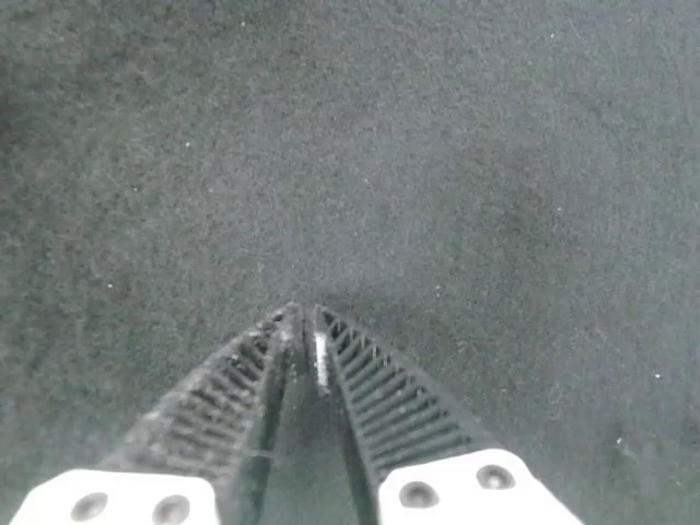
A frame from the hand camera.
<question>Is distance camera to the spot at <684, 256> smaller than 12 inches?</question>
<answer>yes</answer>
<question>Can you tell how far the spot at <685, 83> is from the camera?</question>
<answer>Looks like 9.3 inches.</answer>
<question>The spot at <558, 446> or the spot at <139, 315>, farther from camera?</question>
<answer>It's the spot at <558, 446>.</answer>
